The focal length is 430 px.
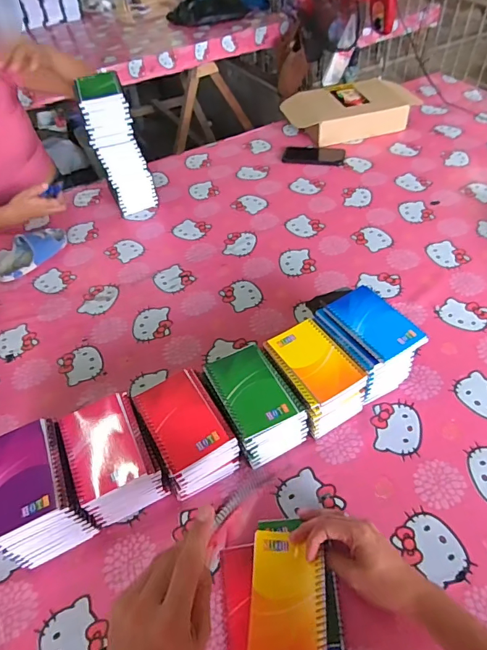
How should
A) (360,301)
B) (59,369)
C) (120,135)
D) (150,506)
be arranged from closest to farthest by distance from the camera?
(150,506)
(360,301)
(59,369)
(120,135)

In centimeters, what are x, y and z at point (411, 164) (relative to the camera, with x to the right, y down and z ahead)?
(44.8, -42.9, 113.6)

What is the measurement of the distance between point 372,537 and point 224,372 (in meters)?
0.274

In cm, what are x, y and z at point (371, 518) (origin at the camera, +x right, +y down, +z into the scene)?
(16.8, 25.2, 56.6)

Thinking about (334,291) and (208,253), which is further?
(208,253)

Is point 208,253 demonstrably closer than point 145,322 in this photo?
No

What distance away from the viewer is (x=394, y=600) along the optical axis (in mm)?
451

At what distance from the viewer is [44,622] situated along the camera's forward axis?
518 mm

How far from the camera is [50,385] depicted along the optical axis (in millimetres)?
746

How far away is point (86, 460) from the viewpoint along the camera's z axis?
0.550m

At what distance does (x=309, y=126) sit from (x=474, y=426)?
992 millimetres

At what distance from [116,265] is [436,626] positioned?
2.696ft

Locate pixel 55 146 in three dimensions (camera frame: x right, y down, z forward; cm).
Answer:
(-109.6, -104.4, 250.4)

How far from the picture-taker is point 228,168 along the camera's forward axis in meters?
1.199

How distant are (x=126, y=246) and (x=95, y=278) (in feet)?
0.379

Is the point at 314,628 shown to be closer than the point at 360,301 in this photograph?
Yes

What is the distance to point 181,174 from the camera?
1194 mm

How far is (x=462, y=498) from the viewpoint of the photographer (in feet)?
1.878

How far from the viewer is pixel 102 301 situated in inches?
34.48

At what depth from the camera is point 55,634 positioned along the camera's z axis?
1.673 feet

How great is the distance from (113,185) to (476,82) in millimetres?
1309

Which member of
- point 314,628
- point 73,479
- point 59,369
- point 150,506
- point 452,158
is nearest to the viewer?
point 314,628

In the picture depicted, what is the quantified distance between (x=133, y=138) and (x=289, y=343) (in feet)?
2.045
